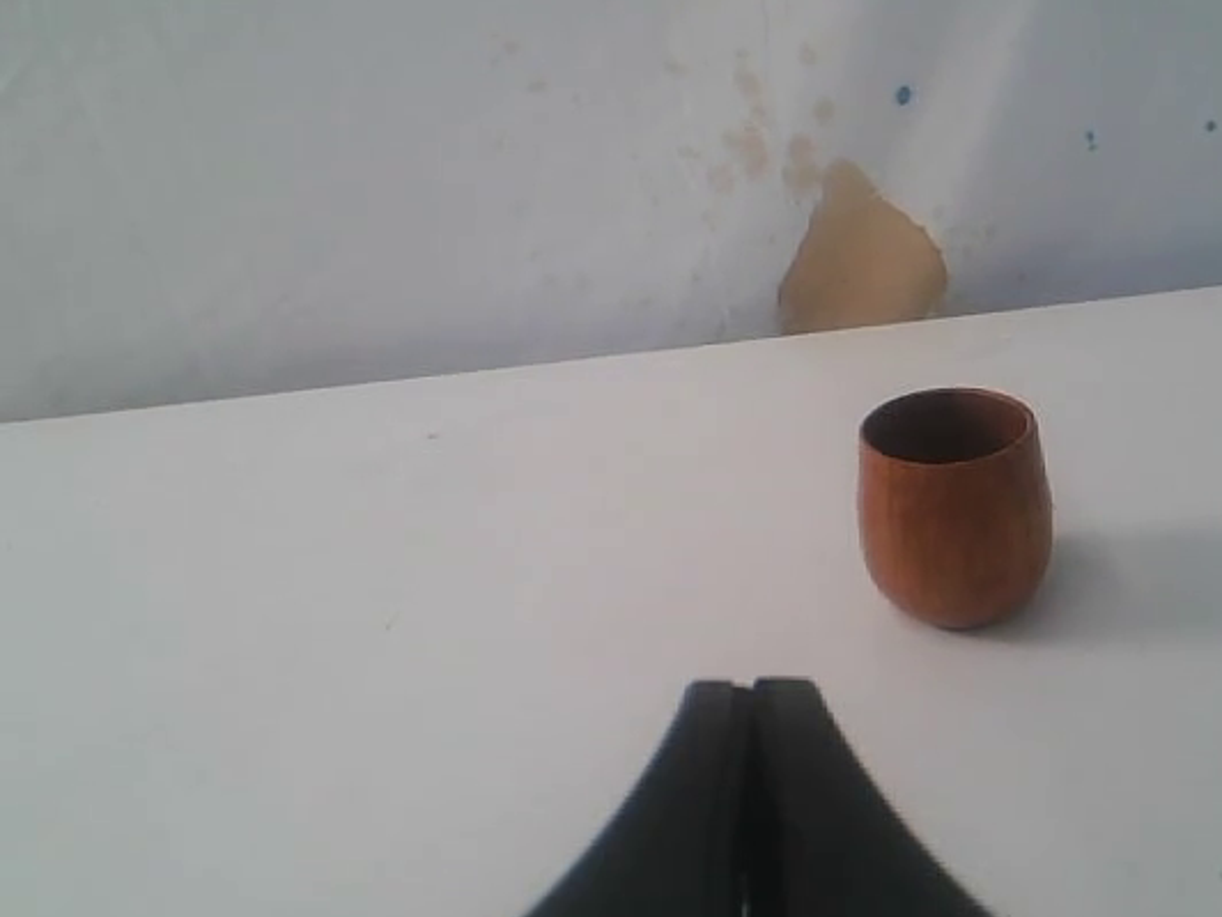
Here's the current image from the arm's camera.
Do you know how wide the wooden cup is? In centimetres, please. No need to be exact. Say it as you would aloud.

seven centimetres

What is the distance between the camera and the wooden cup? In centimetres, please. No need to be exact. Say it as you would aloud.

forty-one centimetres

